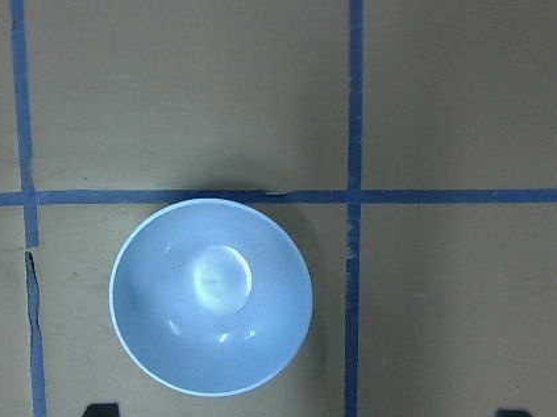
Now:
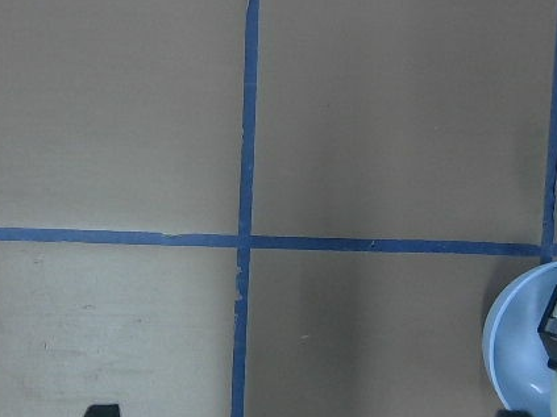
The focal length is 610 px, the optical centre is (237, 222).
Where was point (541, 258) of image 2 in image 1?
out of view
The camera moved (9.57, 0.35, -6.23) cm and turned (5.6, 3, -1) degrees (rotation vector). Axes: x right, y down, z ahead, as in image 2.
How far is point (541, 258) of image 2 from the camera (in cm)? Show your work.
In image 1: out of view, so can't triangulate
Depth by eye ≈ 48.4 cm
